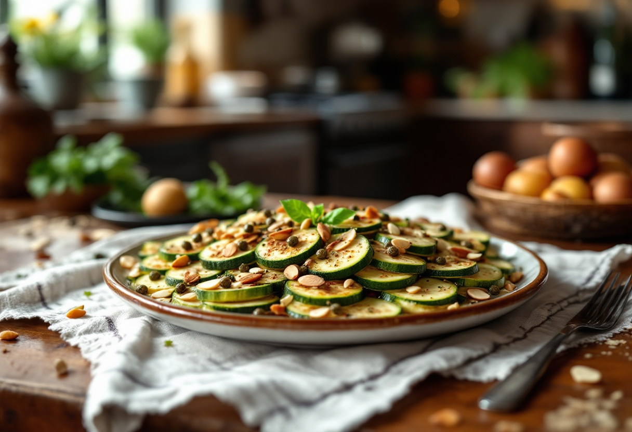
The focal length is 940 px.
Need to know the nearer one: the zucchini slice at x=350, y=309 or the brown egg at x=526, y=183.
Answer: The zucchini slice.
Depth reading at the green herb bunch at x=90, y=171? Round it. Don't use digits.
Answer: Forty-two inches.
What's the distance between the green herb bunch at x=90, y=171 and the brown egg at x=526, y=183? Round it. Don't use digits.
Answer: Nineteen inches.
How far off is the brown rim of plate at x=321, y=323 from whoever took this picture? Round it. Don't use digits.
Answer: Twenty-one inches.
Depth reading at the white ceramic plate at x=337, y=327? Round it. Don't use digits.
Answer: Twenty-one inches.
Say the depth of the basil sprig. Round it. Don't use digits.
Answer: Twenty-six inches.
